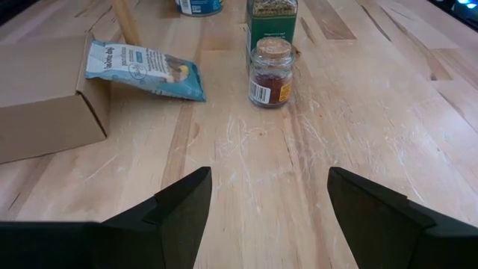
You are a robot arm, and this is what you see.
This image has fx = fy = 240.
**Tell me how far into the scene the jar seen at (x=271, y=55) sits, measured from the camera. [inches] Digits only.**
8.1

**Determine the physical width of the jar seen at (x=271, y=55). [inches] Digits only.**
1.5

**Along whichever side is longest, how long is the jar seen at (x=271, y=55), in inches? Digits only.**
2.5

